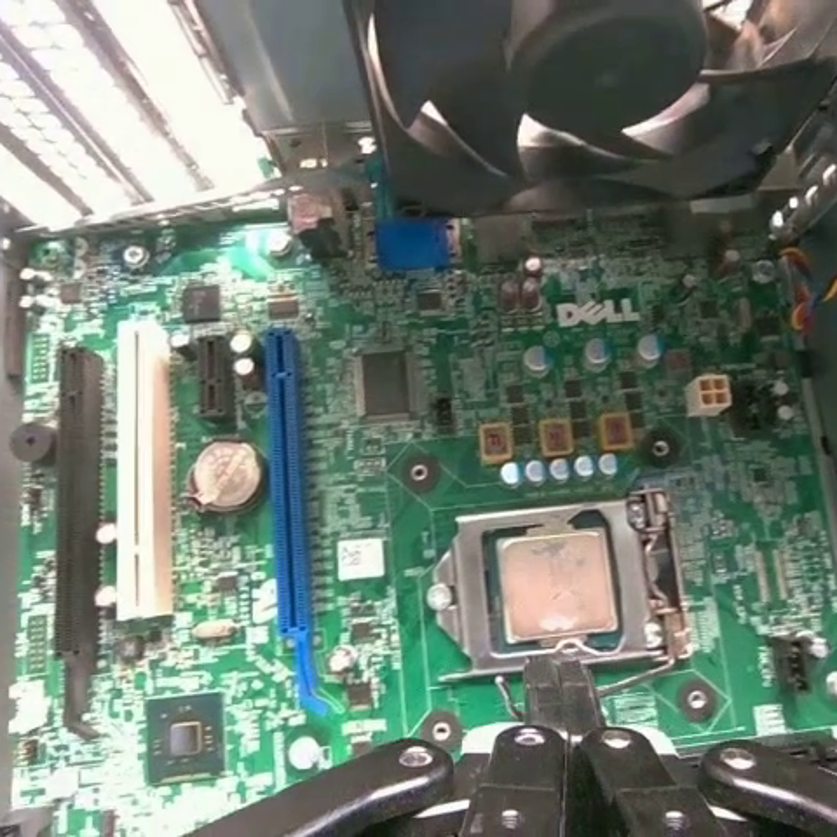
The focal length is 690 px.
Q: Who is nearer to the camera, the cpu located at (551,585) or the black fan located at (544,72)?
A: the black fan
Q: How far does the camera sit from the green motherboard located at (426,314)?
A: roughly 21.8 centimetres
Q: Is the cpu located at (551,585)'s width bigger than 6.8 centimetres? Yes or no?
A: no
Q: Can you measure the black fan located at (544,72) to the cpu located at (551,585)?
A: roughly 13.3 centimetres
